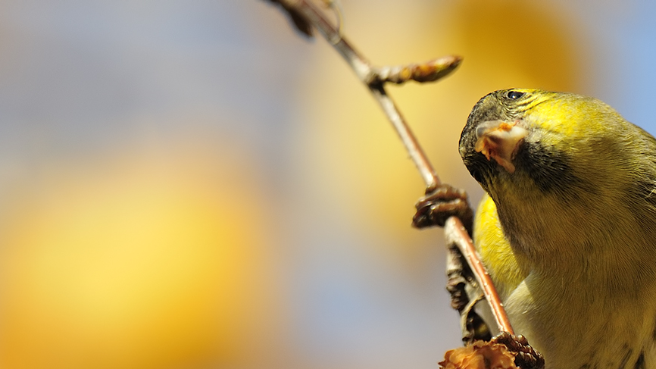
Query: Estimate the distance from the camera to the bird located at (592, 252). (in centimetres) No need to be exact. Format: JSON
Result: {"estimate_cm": 21}
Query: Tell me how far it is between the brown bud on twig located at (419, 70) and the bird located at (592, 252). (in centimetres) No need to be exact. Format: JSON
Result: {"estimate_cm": 5}
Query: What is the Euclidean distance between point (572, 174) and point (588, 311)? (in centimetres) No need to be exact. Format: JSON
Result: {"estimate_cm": 3}
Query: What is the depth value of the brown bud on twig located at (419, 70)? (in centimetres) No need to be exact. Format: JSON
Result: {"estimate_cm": 21}
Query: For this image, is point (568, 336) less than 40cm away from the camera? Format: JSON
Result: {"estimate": true}
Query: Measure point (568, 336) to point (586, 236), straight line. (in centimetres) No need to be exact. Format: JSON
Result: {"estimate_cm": 2}
